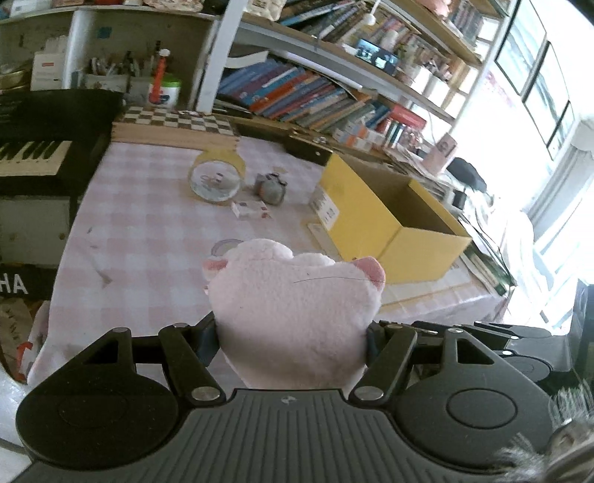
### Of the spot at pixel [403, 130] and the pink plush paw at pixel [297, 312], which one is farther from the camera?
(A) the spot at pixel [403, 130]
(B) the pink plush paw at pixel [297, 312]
(A)

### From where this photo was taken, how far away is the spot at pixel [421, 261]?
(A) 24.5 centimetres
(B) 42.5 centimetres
(B)

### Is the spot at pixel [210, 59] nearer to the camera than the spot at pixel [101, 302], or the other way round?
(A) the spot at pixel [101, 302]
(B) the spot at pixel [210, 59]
(A)

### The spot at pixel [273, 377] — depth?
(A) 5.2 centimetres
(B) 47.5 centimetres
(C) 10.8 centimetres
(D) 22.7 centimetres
(C)

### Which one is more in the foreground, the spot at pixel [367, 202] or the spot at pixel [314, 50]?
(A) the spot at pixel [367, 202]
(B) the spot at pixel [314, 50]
(A)

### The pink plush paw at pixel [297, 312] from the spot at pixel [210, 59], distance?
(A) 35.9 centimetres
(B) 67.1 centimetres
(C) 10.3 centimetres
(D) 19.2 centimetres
(B)

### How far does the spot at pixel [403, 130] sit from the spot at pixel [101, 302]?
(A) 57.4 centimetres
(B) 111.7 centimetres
(B)

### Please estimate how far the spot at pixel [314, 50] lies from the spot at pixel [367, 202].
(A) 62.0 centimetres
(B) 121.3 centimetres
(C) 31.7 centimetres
(A)

